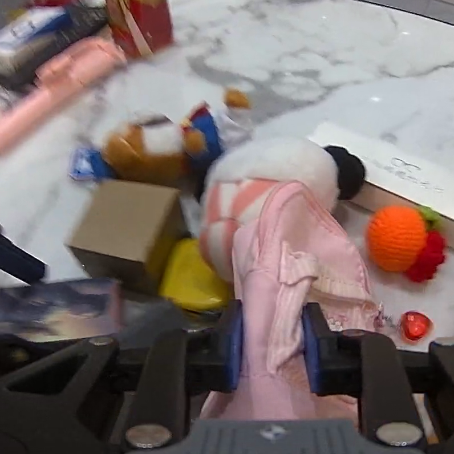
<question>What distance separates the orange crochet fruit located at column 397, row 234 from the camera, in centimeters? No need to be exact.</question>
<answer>25 cm</answer>
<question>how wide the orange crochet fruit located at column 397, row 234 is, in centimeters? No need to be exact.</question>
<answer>4 cm</answer>
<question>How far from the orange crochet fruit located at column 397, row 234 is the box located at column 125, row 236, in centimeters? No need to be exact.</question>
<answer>16 cm</answer>
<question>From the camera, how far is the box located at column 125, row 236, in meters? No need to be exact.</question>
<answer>0.24 m</answer>
